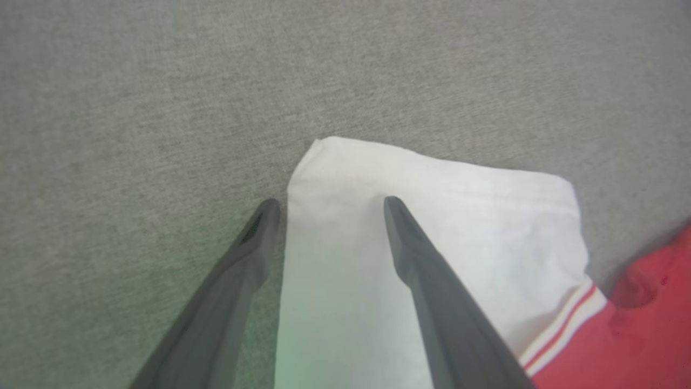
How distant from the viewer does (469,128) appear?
0.452ft

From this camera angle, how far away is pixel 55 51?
0.110m

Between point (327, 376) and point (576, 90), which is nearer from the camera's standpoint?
point (327, 376)

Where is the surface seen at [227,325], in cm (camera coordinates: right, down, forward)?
(-2.8, 3.3, 6.2)

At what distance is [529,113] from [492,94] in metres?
0.025

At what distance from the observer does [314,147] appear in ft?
0.402

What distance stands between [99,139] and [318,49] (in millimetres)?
104

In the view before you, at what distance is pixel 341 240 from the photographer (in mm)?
117

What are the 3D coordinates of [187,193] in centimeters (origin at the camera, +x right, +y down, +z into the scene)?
(-6.6, 0.4, 11.1)

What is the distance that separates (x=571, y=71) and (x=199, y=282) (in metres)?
0.231

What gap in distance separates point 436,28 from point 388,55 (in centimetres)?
3.4

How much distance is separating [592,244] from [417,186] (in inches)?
4.43

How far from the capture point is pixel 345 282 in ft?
0.372

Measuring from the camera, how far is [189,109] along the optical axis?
0.116 m

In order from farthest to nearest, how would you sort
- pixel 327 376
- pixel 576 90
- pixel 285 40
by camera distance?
1. pixel 576 90
2. pixel 285 40
3. pixel 327 376

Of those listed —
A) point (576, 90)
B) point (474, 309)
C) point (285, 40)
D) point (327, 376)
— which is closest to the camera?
point (474, 309)

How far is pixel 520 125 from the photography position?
0.143 m

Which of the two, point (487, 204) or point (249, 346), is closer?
point (249, 346)

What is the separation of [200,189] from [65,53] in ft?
0.286

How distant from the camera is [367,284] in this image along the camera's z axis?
0.114 m

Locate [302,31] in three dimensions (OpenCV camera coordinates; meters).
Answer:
(-0.021, -0.076, 0.130)

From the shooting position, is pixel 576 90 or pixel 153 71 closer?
pixel 153 71

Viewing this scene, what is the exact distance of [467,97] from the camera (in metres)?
0.140
